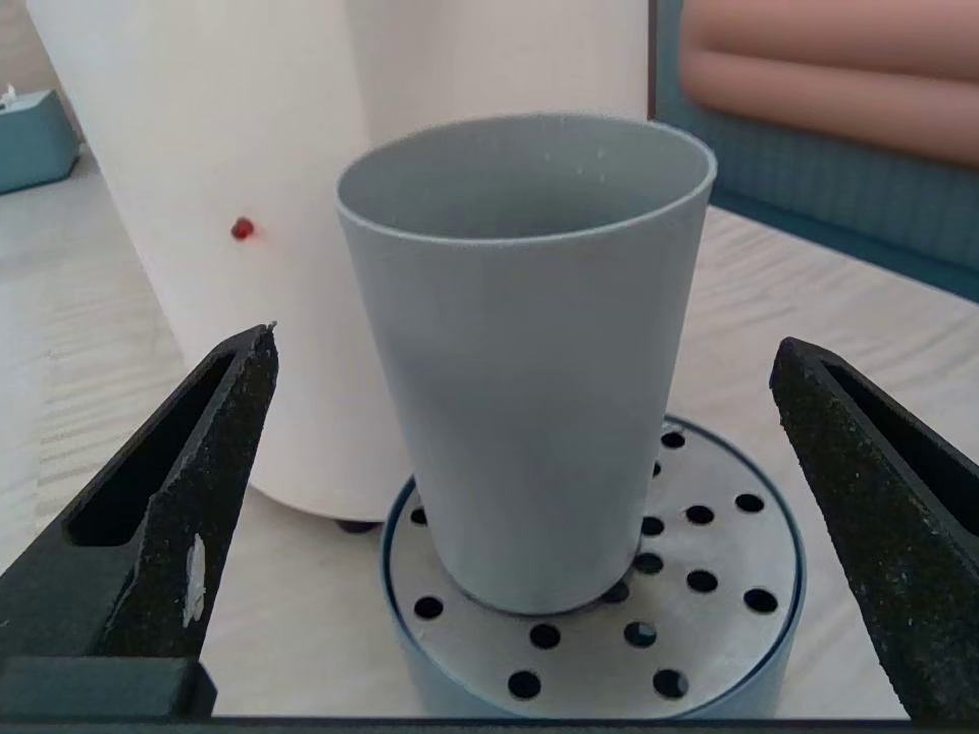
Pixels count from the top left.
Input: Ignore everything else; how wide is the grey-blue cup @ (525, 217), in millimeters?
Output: 67 millimeters
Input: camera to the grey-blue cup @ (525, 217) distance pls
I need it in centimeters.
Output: 17.4 centimeters
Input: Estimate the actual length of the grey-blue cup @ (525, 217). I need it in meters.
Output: 0.121 meters
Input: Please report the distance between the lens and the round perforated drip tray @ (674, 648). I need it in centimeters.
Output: 16.5 centimeters
